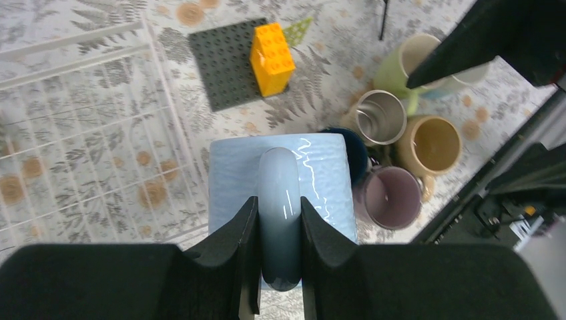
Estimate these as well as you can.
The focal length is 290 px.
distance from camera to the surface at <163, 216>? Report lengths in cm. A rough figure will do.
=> I'd say 42 centimeters.
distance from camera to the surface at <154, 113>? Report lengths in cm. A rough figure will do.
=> I'd say 43 centimeters.
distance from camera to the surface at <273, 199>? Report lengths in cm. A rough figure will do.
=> I'd say 11 centimeters.
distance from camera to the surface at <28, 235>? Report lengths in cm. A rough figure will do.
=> I'd say 39 centimeters.
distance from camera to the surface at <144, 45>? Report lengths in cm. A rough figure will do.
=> I'd say 44 centimeters.
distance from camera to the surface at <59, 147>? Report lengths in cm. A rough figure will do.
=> I'd say 40 centimeters.
